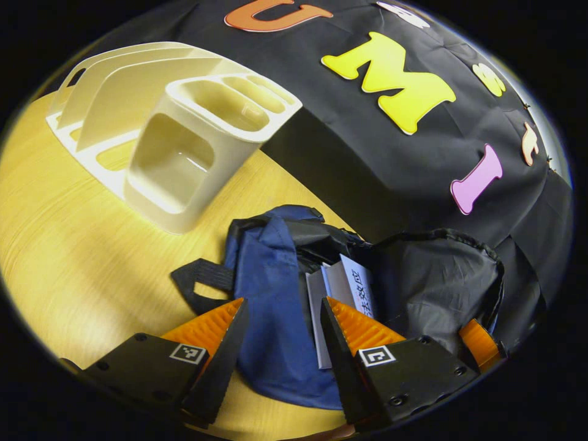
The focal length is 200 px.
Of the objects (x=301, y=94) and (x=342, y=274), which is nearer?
(x=342, y=274)

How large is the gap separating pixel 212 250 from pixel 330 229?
182 mm

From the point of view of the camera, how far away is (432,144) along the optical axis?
1.389 feet

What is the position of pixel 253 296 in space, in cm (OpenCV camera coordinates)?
(-3.7, 8.0, 16.6)

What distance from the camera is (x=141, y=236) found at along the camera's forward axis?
13.8 cm

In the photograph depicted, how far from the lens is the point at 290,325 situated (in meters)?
0.17

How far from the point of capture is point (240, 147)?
126 mm

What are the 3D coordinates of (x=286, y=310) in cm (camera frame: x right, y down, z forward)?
(-0.8, 10.4, 17.9)

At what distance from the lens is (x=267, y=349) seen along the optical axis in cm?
13.4

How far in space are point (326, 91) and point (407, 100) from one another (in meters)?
0.23

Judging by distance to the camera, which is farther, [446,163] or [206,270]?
[446,163]

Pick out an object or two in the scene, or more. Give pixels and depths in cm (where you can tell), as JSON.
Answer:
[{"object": "blue schoolbag", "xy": [274, 331], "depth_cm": 15.2}, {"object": "cream bookshelf", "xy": [176, 141]}, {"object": "table", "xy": [65, 258]}]

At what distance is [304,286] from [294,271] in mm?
46

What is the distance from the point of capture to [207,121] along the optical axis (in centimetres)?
10.7

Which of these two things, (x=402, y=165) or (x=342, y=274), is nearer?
(x=342, y=274)

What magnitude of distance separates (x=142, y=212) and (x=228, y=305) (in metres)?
0.13

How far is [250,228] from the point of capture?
217 millimetres

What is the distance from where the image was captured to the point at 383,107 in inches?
15.75
